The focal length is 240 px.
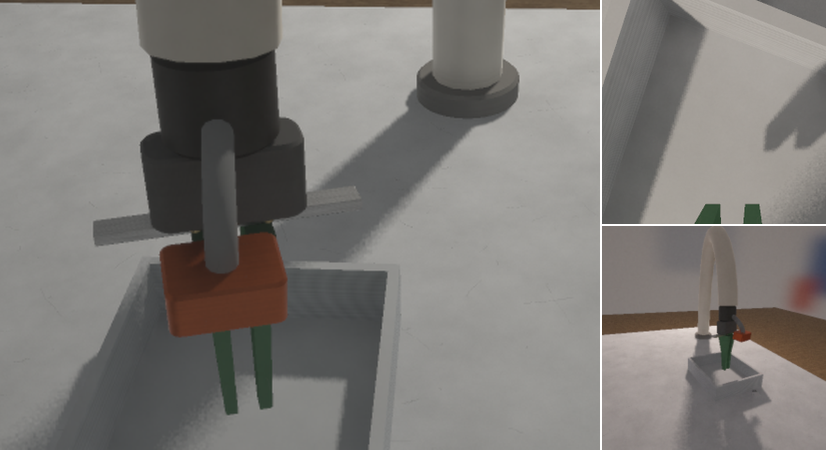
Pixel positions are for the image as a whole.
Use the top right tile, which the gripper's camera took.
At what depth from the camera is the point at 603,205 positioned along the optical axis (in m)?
0.150

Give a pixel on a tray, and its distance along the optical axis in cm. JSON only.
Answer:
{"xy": [739, 136], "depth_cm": 14.4}

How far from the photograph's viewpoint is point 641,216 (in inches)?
5.95

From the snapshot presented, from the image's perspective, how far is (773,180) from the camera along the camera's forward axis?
142 millimetres

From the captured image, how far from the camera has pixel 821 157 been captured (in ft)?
0.453

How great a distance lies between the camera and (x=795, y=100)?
0.459ft

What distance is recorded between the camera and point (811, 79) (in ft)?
0.455

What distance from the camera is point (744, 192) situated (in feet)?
0.472
